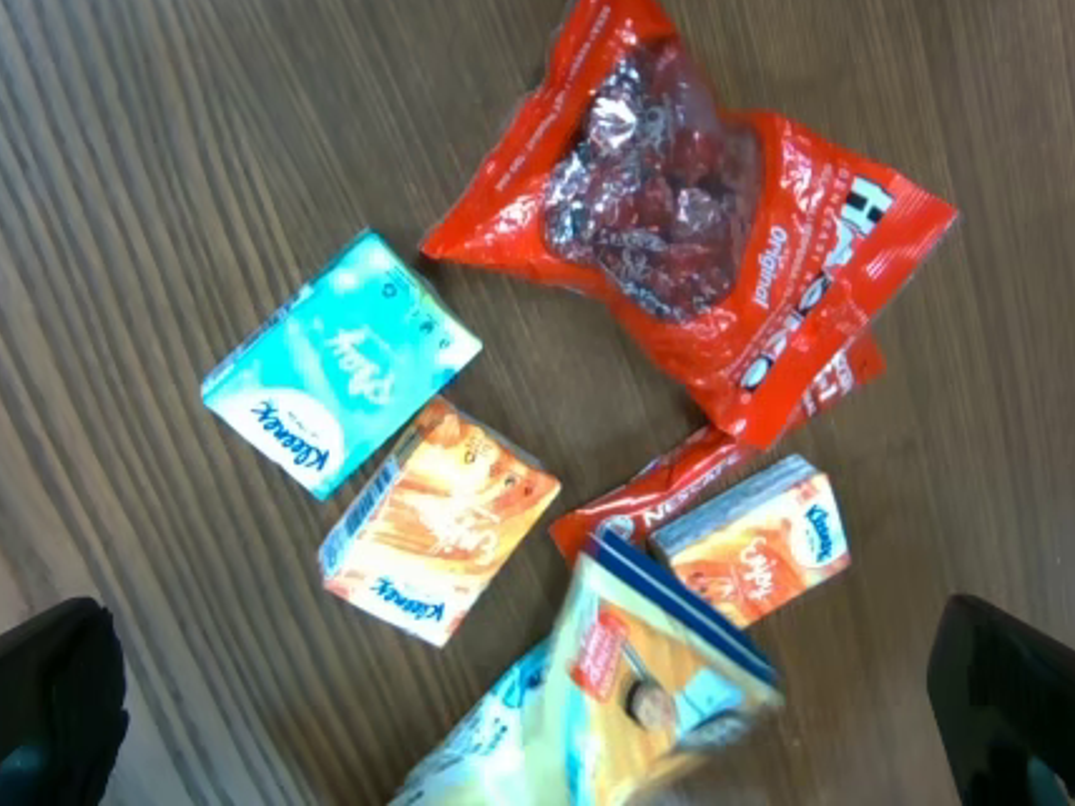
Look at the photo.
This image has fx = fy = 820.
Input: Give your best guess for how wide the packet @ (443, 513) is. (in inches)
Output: Maybe 2.9 inches.
